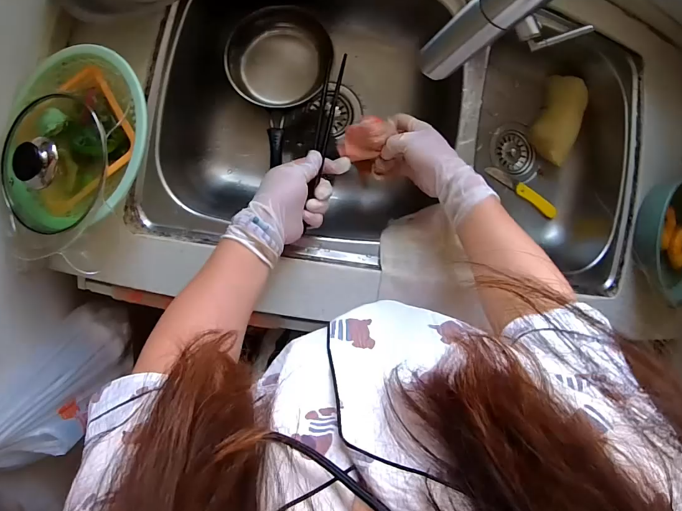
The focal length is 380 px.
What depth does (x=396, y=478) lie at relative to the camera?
0.173 m

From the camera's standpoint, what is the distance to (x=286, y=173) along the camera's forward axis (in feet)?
1.320

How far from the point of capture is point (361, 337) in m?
0.324

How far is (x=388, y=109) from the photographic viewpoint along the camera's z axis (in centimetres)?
63.6

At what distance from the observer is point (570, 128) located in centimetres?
57.6

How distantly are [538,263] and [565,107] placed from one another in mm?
397

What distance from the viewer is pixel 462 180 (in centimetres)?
40.0

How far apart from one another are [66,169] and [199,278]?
24.0cm

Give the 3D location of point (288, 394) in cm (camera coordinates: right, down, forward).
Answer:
(-3.7, 9.9, 25.9)

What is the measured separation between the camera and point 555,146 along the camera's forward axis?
1.913 ft

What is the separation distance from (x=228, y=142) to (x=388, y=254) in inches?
12.53

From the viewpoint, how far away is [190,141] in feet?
1.799

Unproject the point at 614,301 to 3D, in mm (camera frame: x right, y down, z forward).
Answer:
(470, 86, 532)

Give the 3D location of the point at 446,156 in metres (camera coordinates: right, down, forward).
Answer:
(0.120, -0.111, 0.413)

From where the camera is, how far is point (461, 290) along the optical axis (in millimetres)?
486
